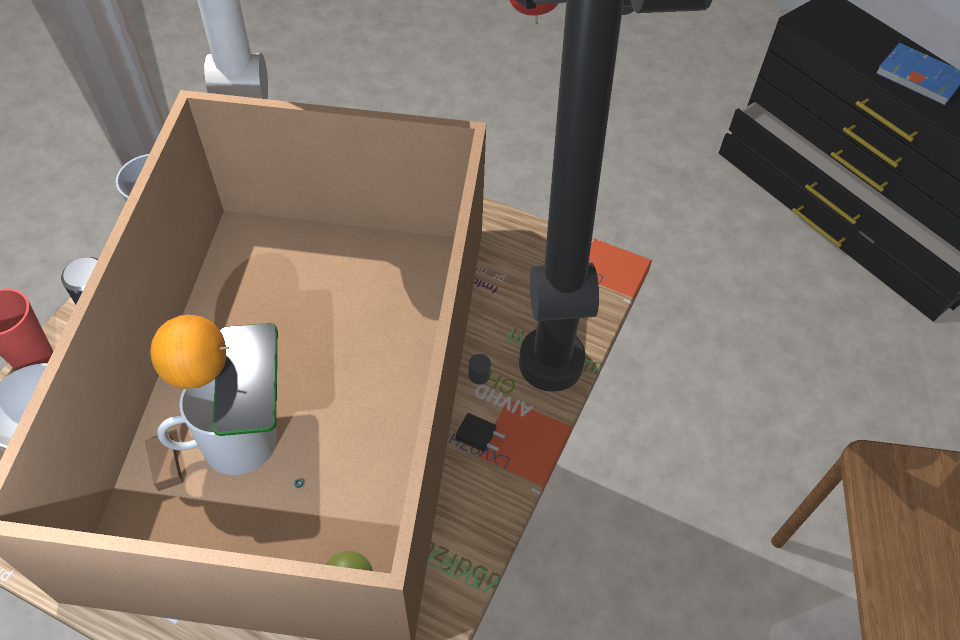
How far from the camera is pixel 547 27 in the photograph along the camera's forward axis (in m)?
2.97

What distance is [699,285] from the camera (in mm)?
2352

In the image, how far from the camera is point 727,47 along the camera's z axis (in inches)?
115.45

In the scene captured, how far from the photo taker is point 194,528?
101.3cm

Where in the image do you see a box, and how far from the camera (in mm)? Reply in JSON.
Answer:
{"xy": [163, 464], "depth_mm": 1034}

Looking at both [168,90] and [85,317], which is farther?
[168,90]

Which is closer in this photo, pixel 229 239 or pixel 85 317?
pixel 85 317

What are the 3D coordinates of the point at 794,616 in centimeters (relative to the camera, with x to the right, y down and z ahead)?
(67.4, 63.5, 185.2)

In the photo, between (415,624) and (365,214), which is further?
(365,214)

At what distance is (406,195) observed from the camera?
47.75 inches

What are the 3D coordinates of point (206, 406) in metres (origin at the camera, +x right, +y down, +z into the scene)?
(-0.334, 0.106, 1.055)

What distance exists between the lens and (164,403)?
1105 mm

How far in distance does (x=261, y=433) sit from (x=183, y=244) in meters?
0.31

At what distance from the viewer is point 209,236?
1247mm

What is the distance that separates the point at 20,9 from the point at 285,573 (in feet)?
9.50

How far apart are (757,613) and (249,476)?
1.27 metres

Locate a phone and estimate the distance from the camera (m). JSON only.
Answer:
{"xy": [247, 381], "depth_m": 0.993}

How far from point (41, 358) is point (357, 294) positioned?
0.41 m

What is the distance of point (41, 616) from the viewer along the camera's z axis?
1813mm
